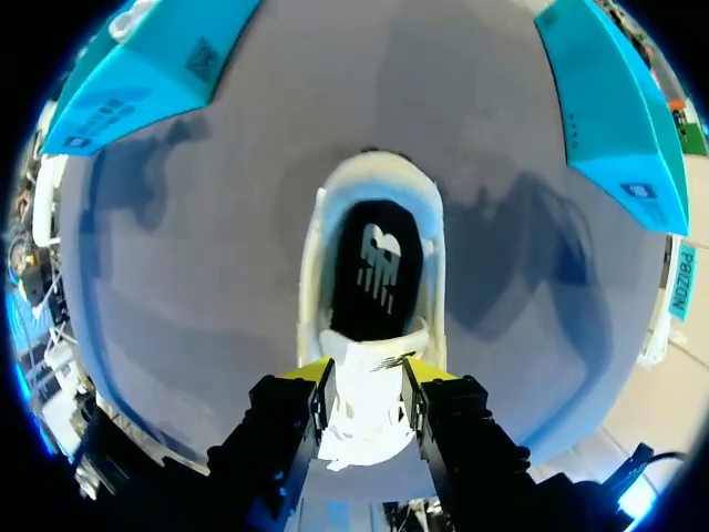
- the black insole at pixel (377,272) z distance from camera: 16 cm
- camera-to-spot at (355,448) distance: 17 cm
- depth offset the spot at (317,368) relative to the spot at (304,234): -9 cm
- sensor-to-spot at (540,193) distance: 19 cm
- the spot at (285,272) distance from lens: 20 cm
